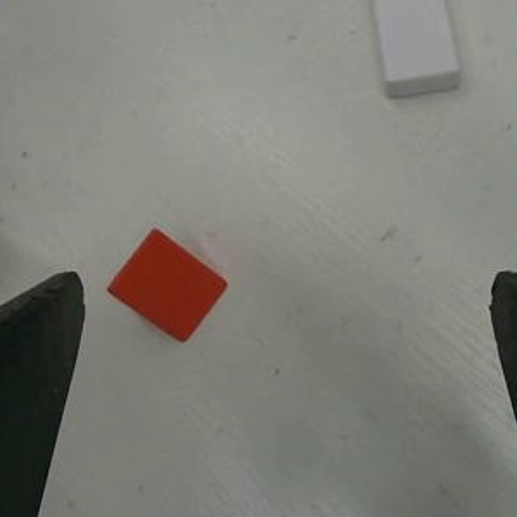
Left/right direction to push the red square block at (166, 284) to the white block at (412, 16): right.
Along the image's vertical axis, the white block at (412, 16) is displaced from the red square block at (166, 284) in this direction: up.
